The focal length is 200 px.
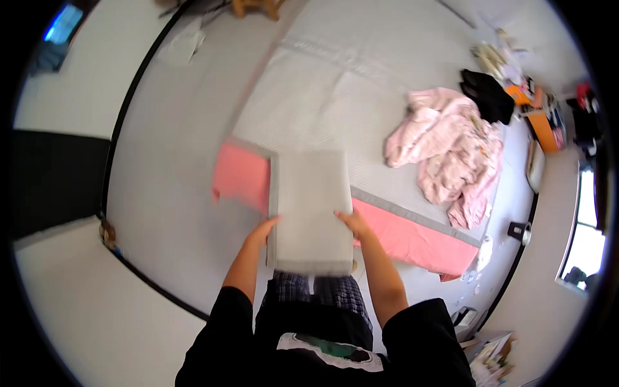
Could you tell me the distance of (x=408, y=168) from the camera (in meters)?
0.757

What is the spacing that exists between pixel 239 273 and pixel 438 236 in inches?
34.41

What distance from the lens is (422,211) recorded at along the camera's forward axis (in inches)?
30.02

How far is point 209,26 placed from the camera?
1.050 m

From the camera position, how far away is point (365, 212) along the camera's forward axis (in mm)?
754

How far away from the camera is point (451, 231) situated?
2.620 feet

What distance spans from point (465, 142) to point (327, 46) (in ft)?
2.516

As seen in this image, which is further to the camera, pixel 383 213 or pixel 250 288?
pixel 383 213

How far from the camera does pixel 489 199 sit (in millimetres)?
771

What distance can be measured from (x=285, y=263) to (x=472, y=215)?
93.5 centimetres

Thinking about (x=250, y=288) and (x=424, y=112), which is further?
(x=424, y=112)

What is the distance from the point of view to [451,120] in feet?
2.304

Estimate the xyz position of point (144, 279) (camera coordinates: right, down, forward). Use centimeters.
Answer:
(-139.1, 79.0, 109.2)

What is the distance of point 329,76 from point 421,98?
1.346 ft

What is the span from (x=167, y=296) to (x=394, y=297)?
5.320 feet

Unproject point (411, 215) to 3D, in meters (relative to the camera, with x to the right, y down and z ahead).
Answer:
(0.444, 0.126, 0.766)

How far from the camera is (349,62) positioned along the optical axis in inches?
28.87

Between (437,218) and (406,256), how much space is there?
0.232 meters

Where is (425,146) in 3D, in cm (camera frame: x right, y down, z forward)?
(48.4, -16.8, 70.6)

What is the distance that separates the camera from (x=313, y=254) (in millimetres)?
519
